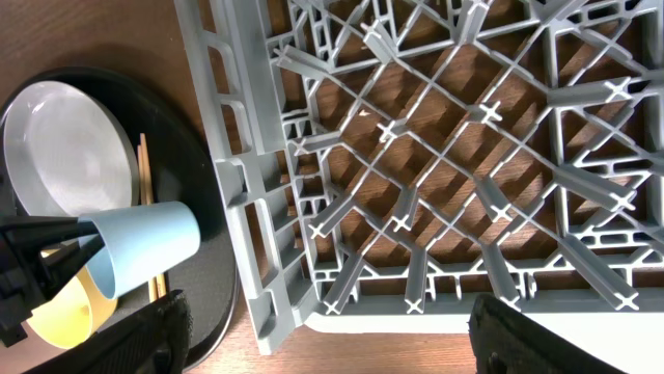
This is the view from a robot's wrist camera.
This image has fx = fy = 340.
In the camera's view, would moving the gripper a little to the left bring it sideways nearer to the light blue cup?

yes

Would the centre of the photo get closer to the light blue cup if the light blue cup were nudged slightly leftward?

no

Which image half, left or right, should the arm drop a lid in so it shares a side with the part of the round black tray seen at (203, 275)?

left

